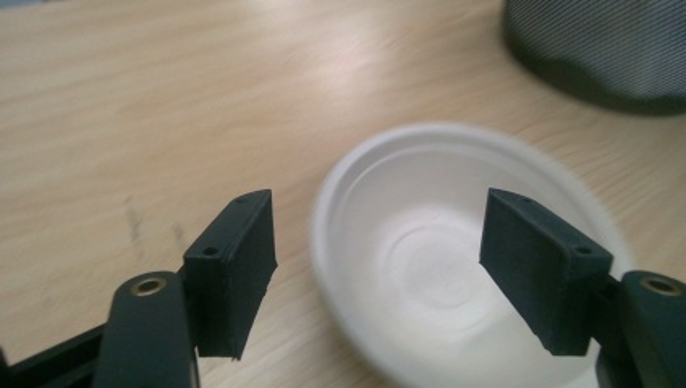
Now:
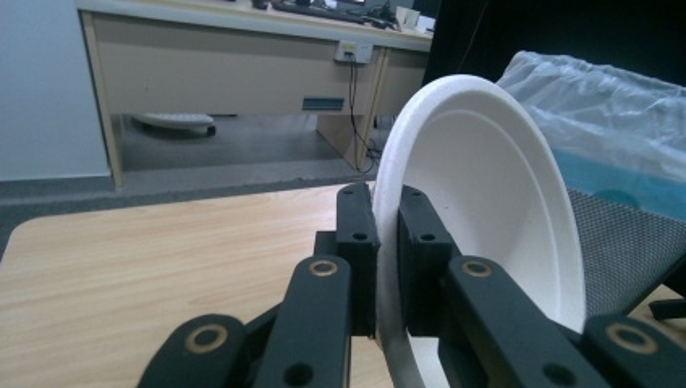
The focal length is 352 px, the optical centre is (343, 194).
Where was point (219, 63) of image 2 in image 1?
out of view
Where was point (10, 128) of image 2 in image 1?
out of view
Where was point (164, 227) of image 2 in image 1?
[72, 25]
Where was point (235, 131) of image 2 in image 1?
out of view
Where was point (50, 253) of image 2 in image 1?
out of view
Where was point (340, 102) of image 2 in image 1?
out of view
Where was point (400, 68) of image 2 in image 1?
out of view
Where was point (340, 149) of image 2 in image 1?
out of view
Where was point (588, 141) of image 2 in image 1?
out of view
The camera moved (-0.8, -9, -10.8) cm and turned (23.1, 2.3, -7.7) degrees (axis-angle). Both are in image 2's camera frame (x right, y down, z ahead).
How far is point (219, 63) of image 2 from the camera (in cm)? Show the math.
Same point in image 1: out of view, so can't triangulate
Depth by eye ≈ 136.9 cm
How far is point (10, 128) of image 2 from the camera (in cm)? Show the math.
Same point in image 1: out of view, so can't triangulate
Depth by eye ≈ 116.8 cm
